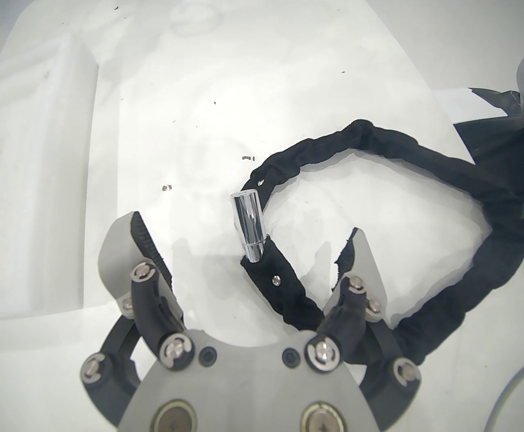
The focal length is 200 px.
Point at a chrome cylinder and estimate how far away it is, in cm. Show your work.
Pixel: (247, 224)
Endpoints: (243, 190), (257, 262)
Size in the image = sqrt((257 - 243)^2 + (262 - 190)^2) = 73 px
Real size ≈ 5.0 cm
Depth = focal length * real size / size in the image = 200 * 5.0 / 73 = 13.7 cm
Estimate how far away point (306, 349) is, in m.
0.058
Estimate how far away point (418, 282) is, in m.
0.142
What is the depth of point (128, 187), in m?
0.185
